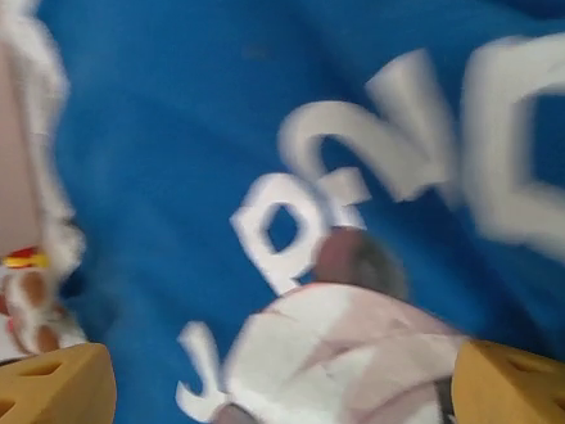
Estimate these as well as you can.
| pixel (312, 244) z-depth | 11.8 cm. |
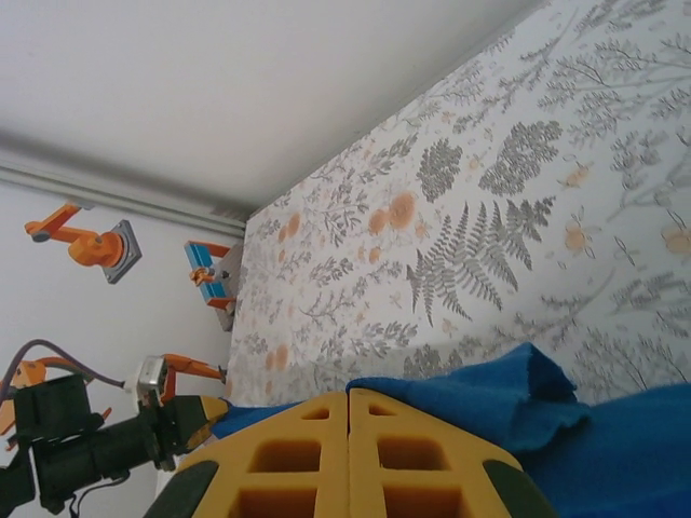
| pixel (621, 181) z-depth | 26.2 cm. |
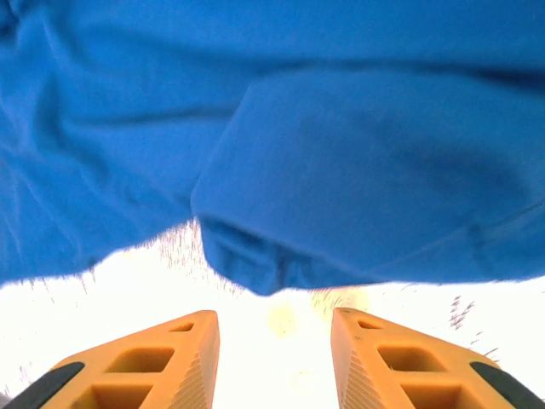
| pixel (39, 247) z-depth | 32.1 cm. |
